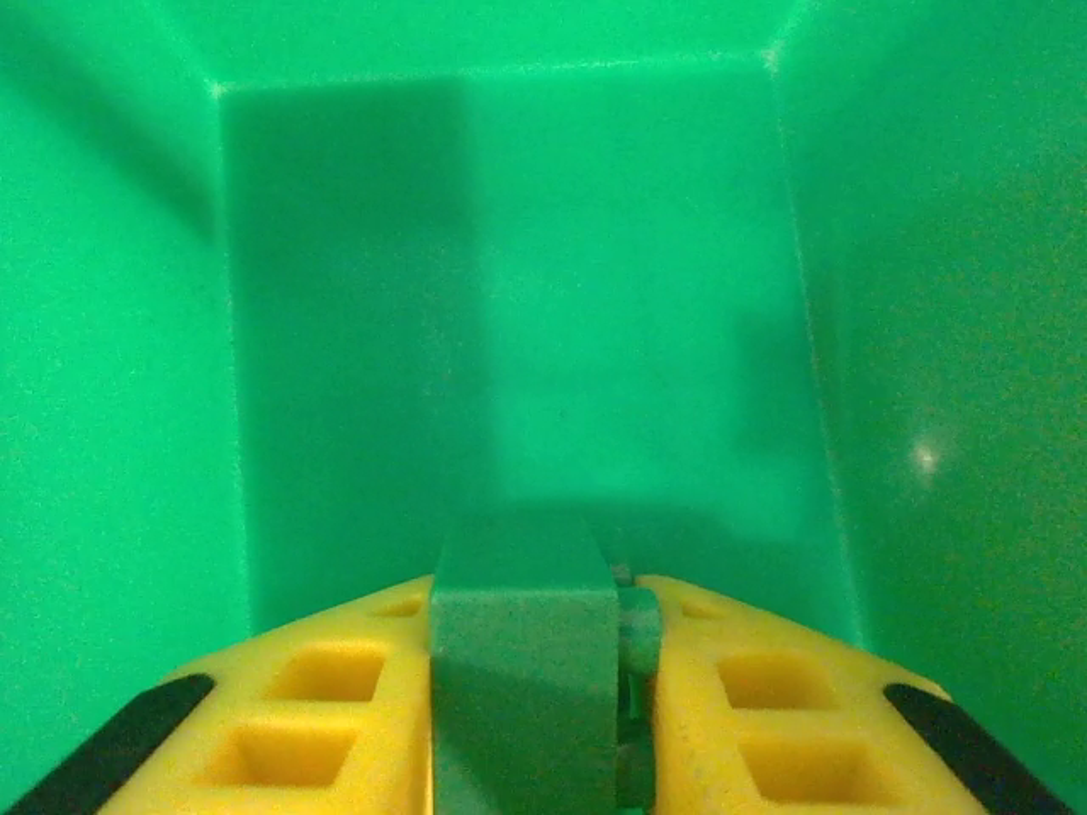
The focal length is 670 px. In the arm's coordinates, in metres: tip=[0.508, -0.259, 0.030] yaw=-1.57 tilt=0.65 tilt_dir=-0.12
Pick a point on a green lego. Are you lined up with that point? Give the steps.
Green lego: at (523, 671)
Where the gripper would land if lowered straight down: (548, 611)
Gap right in the picture ≈ -0.004 m
Gap up in the picture ≈ -0.002 m
Picture right, in the arm's axes = (cos(yaw), sin(yaw)) = (cos(-1.57), sin(-1.57)) = (0.001, -1.000)
Picture up, in the arm's axes = (-sin(yaw), cos(yaw)) = (1.000, 0.001)
Move = gap right × picture right + gap up × picture up = -0.004 × (0.001, -1.000) + (-0.002) × (1.000, 0.001) = (-0.002, 0.004) m
Goal = tip + move = (0.508, -0.259) + (-0.002, 0.004) = (0.506, -0.255) m
Length of the move = √((-0.002)² + 0.004²) = 0.004 m
Lined up (within 0.02 m)? 0.004 < 0.02, so yes
